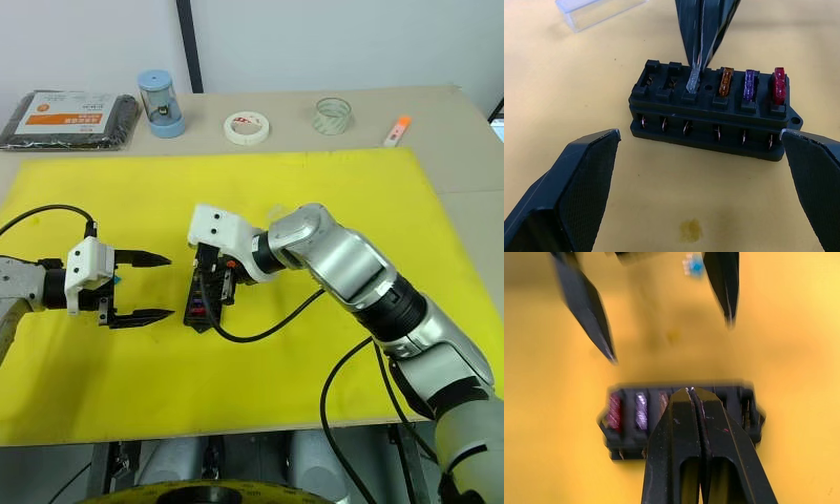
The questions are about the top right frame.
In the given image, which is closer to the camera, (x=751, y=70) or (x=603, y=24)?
(x=751, y=70)

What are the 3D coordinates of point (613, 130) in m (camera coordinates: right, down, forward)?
(-0.024, 0.002, 0.096)

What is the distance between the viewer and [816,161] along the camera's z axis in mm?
75

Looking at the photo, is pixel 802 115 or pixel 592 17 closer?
pixel 802 115

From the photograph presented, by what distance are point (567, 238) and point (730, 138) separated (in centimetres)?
10.0

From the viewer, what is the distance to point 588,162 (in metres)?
0.072

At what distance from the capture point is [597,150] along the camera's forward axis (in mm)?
79

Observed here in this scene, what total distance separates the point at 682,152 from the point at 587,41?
15.5 cm

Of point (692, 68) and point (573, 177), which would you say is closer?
point (573, 177)

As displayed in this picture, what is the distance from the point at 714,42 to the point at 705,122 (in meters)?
0.043

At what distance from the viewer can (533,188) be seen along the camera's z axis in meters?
0.062

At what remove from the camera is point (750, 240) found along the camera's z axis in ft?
0.365

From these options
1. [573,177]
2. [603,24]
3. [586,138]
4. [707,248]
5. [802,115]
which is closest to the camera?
[573,177]

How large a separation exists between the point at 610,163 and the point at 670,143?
2.49 inches

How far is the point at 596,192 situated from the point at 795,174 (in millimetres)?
73

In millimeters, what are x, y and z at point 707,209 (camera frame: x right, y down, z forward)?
(19, 44, 124)

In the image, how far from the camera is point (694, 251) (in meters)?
0.113

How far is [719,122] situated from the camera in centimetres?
12.9

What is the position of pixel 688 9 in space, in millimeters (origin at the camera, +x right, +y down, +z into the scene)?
(8, -57, 113)

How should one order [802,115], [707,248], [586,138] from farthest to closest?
[802,115]
[707,248]
[586,138]

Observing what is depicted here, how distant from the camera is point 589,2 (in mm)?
244

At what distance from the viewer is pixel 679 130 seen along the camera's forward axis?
14.5 centimetres
